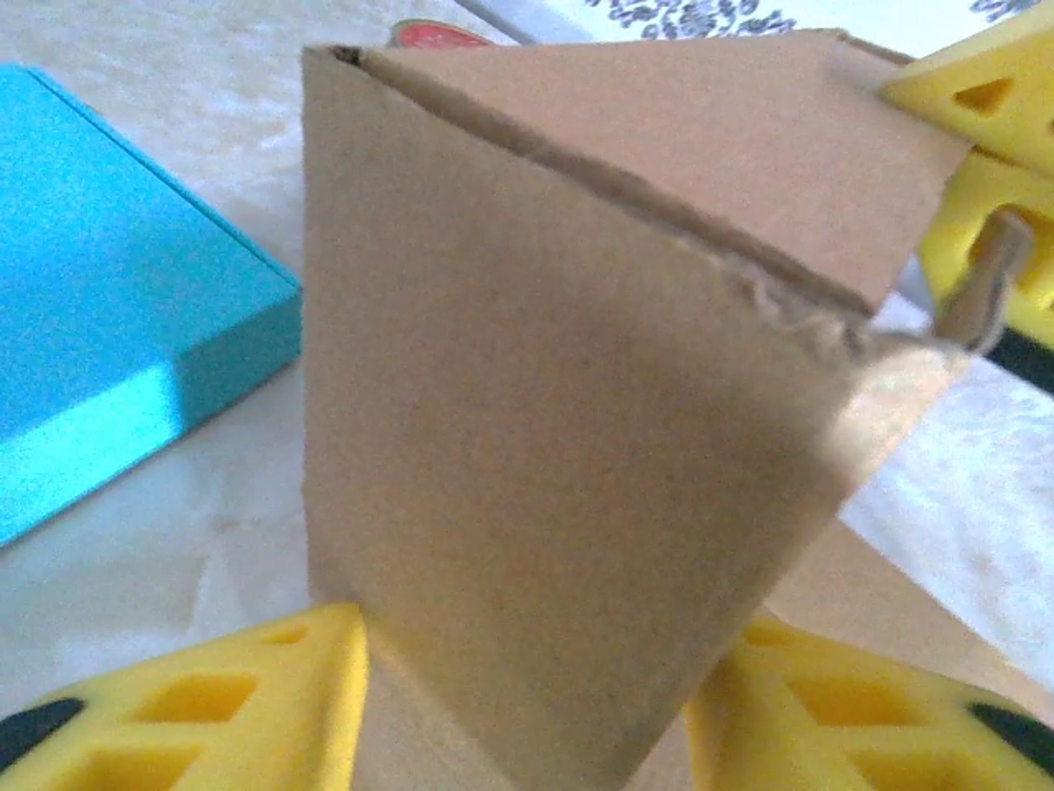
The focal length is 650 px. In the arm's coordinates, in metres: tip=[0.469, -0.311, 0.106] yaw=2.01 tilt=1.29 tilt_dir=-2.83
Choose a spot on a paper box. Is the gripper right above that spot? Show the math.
Paper box: at (605, 379)
Spot straight below the gripper: (521, 637)
Gap right in the image ~ -0.014 m, after correcting for the viewing angle (in raw pixels, the point is right of the landing spot)
Gap up in the image ~ -0.002 m
Image right, in the arm's axes = (cos(yaw), sin(yaw)) = (cos(2.01), sin(2.01)) = (-0.425, 0.905)
Image up, in the arm's axes = (-sin(yaw), cos(yaw)) = (-0.905, -0.425)
Move = gap right * image right + gap up * image up = -0.014 * (-0.425, 0.905) + (-0.002) * (-0.905, -0.425) = (0.008, -0.012) m
Goal = tip + move = (0.469, -0.311) + (0.008, -0.012) = (0.477, -0.323) m
Distance to move = sqrt(0.008**2 + (-0.012)**2) = 0.014 m
Lined up (within 0.02 m)? 0.014 < 0.02, so yes
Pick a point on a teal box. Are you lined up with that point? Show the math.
Teal box: at (144, 313)
Spot straight below the gripper: (521, 637)
Gap right in the image ~ -0.088 m
Gap up in the image ~ 0.095 m
Image right, in the arm's axes = (cos(yaw), sin(yaw)) = (cos(2.01), sin(2.01)) = (-0.425, 0.905)
Image up, in the arm's axes = (-sin(yaw), cos(yaw)) = (-0.905, -0.425)
Move = gap right * image right + gap up * image up = -0.088 * (-0.425, 0.905) + 0.095 * (-0.905, -0.425) = (-0.049, -0.120) m
Goal = tip + move = (0.469, -0.311) + (-0.049, -0.120) = (0.420, -0.431) m
Distance to move = sqrt((-0.049)**2 + (-0.120)**2) = 0.130 m
Lined up (within 0.02 m)? 0.130 >= 0.02, so no
